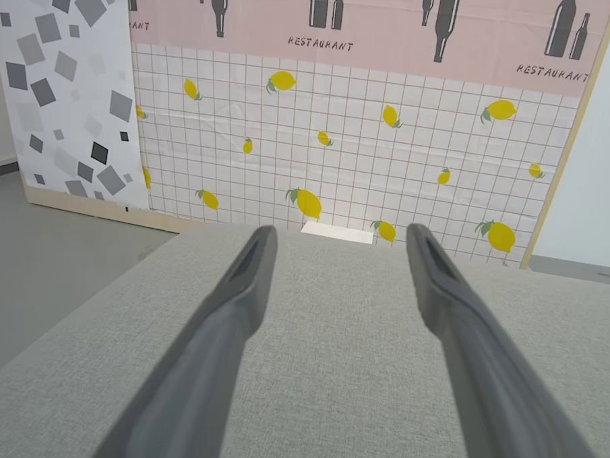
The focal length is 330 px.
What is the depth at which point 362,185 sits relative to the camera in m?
0.975

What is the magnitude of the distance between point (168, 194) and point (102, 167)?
26.3cm

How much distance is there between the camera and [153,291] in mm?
403

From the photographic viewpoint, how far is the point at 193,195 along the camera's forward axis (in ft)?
3.729

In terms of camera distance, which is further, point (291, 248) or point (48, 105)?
point (48, 105)

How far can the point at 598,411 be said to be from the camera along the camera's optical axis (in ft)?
0.853

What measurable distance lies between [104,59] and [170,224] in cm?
56.1

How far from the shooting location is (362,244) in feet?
1.723

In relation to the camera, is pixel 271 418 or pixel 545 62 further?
pixel 545 62

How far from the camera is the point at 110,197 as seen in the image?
4.045 feet

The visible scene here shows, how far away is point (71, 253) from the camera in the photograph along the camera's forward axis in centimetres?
111.4

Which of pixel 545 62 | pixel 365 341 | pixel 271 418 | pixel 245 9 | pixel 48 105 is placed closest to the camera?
pixel 271 418

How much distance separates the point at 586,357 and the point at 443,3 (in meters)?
0.803

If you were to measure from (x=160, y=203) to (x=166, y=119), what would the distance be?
0.982 feet

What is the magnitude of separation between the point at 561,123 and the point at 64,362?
106.8 centimetres

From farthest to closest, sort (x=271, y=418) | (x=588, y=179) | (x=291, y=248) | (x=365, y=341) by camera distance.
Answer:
1. (x=588, y=179)
2. (x=291, y=248)
3. (x=365, y=341)
4. (x=271, y=418)

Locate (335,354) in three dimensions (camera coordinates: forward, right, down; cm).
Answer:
(31.3, 2.8, 11.7)

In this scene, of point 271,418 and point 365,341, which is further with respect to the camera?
point 365,341

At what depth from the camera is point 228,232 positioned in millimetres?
552

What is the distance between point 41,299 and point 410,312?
1.003 m

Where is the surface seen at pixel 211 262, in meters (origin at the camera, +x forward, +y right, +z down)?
(0.456, -0.126, 0.044)

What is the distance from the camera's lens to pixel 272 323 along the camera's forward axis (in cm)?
34.7

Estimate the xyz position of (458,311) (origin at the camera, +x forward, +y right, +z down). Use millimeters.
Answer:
(77, 37, 20)
